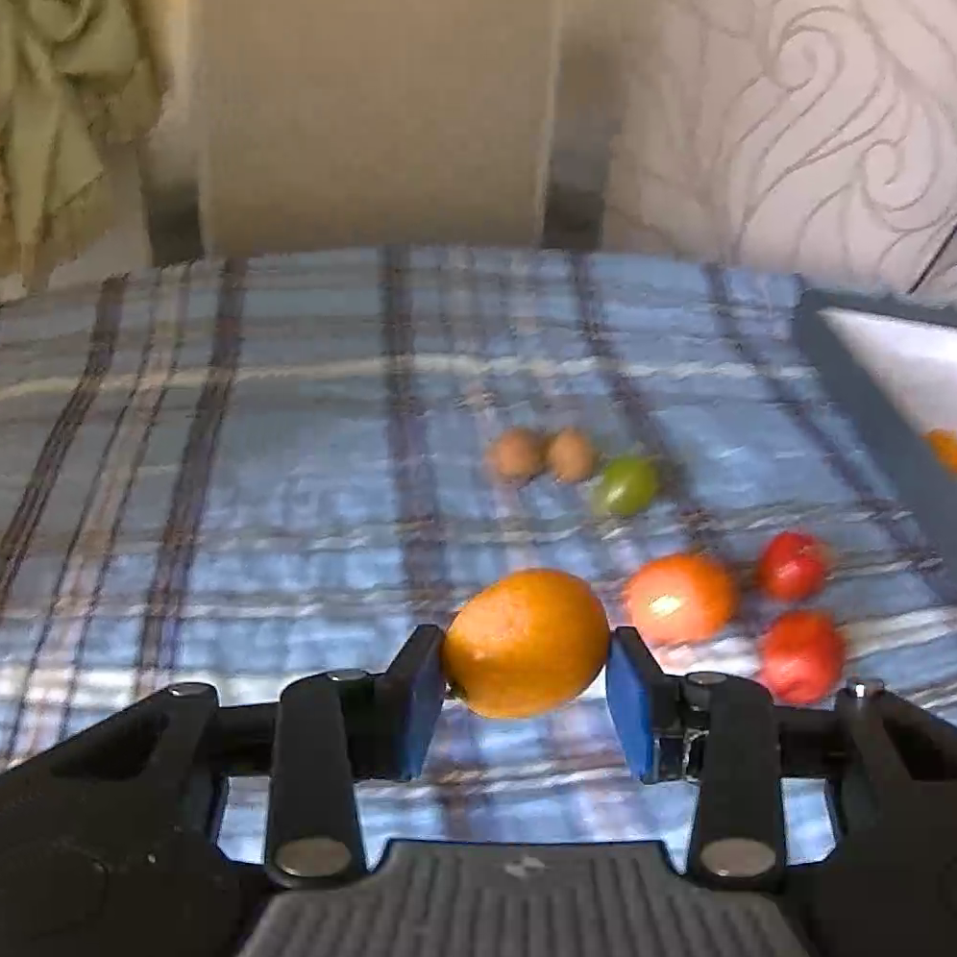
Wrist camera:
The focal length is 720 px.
Q1. After a horizontal flip of the picture, which one should I tell a viewer is the rightmost, the green fruit at 627,482 or the red fruit at 804,647? Answer in JSON.
A1. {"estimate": "the green fruit"}

Q2. If a marble started at the plaid cloth at 217,474 and rolled straight toward the right edge of the photo, would it cross the photo's centre line? Answer in JSON.
A2. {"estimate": "yes"}

Q3. A list of the two items meant to run from right to left was accidentally written left to right. Which item heads that mistaken list, the green fruit at 627,482 or the red fruit at 804,647? Answer in JSON.
A3. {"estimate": "the green fruit"}

